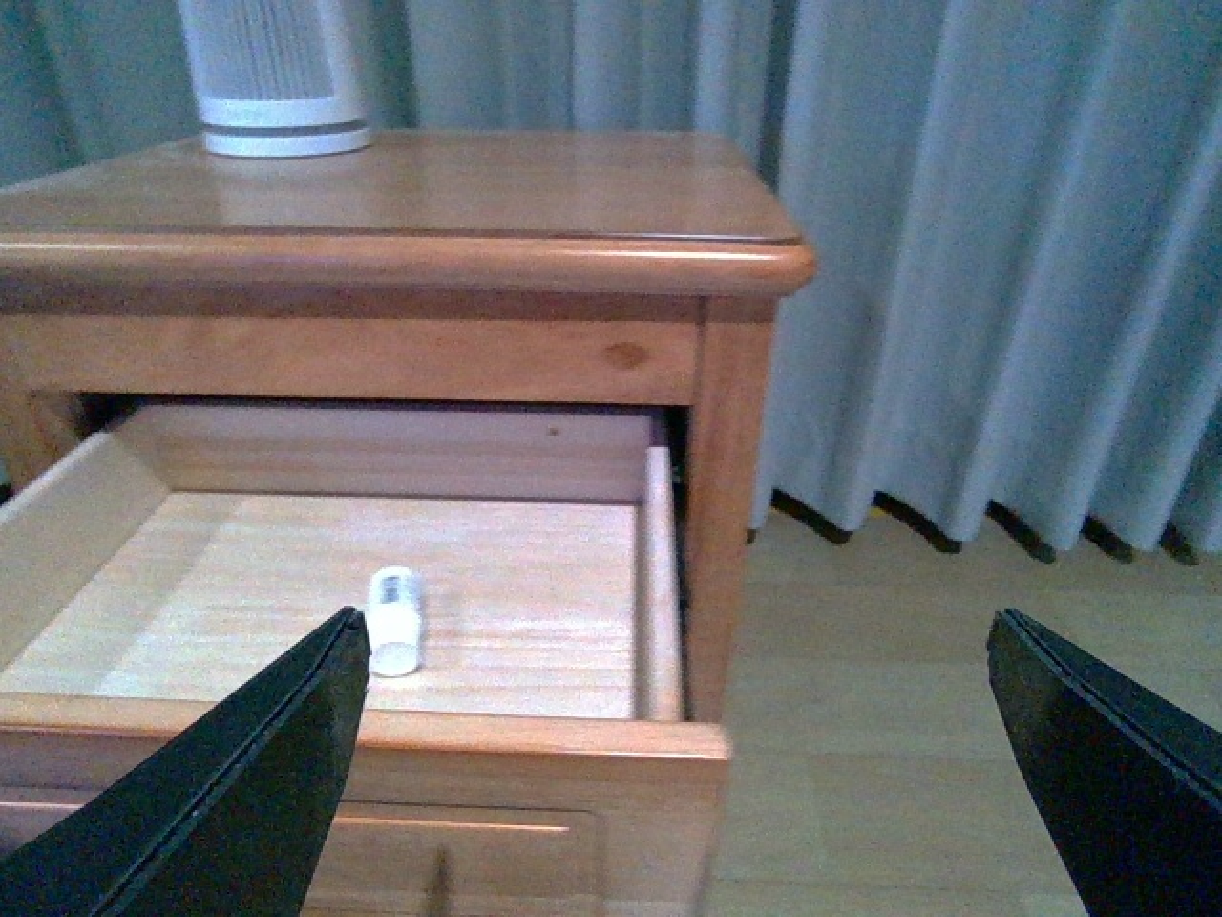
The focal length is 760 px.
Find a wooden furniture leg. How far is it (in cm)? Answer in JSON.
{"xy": [736, 339], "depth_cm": 40.0}
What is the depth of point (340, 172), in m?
0.51
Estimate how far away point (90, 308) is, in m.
0.41
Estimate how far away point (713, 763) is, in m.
0.23
